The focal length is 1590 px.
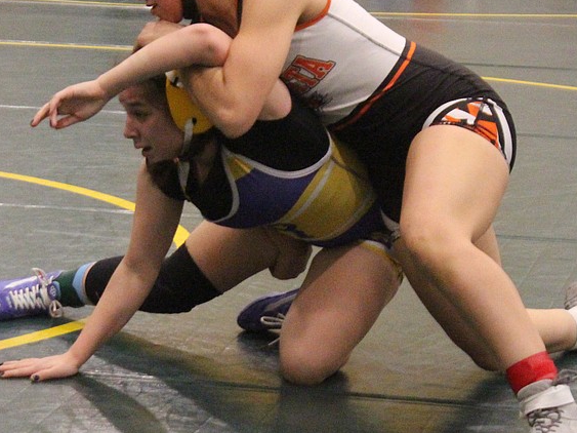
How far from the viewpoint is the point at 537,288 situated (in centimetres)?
389

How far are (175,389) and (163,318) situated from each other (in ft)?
1.57

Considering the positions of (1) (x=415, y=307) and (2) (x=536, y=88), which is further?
(2) (x=536, y=88)

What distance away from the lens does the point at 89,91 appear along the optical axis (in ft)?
9.68

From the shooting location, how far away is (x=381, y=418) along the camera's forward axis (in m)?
3.15

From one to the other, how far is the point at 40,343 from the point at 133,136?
0.61 metres

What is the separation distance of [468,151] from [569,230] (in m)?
1.34

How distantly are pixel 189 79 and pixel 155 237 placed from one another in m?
0.42

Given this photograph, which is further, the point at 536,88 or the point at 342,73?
the point at 536,88

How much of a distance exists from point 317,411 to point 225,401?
0.19 meters

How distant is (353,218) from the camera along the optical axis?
3340mm

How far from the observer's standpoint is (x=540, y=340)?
3.03 meters

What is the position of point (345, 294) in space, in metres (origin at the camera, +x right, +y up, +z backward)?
(0.12, -0.16, -3.33)

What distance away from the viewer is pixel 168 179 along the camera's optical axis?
3219 mm

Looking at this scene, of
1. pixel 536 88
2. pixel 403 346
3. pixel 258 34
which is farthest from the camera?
pixel 536 88

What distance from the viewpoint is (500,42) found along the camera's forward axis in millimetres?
7394

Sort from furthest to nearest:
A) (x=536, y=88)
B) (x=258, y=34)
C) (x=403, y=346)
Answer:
(x=536, y=88) > (x=403, y=346) > (x=258, y=34)

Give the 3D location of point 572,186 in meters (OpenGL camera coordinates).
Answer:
(0.86, 0.09, -4.88)

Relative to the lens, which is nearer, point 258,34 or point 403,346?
point 258,34

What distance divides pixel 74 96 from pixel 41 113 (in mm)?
69

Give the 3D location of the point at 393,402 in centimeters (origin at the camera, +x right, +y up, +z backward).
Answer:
(21, -37, -323)

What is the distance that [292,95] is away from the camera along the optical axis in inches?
129

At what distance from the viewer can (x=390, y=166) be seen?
131 inches
